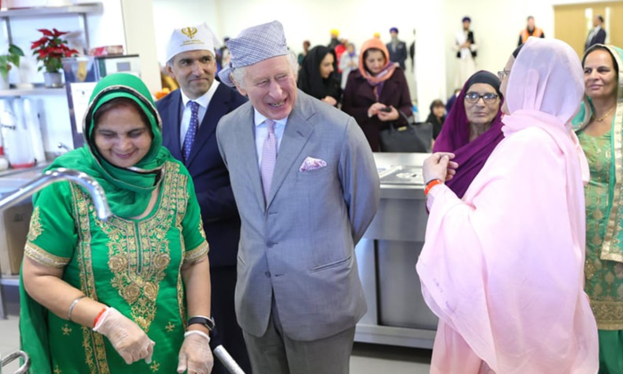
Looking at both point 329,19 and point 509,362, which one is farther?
point 329,19

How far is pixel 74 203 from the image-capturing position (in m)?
1.68

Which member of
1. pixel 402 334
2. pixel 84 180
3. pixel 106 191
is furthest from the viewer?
pixel 402 334

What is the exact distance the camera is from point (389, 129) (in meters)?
4.84

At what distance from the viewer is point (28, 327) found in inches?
65.9

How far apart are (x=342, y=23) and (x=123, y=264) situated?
1238cm

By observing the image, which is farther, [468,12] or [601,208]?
[468,12]

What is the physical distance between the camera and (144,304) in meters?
1.75

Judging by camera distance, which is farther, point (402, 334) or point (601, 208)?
point (402, 334)

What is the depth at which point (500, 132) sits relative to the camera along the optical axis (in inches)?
104

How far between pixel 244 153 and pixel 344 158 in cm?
33

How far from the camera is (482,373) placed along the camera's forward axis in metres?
1.96

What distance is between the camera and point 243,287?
2.20 metres

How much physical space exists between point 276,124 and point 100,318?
2.78 feet

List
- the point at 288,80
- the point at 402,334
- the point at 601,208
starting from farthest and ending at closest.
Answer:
the point at 402,334
the point at 601,208
the point at 288,80

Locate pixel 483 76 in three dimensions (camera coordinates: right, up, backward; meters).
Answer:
(0.70, 0.45, -2.78)

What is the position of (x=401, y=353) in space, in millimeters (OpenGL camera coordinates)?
(476, -879, -3625)

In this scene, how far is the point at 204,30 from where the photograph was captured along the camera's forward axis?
9.30 feet

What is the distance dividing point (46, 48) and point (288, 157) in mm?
2908

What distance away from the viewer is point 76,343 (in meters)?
1.72

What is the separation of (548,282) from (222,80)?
1212 millimetres

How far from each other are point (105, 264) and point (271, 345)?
724mm

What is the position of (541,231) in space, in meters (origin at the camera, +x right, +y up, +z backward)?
(0.57, -0.11, -1.71)
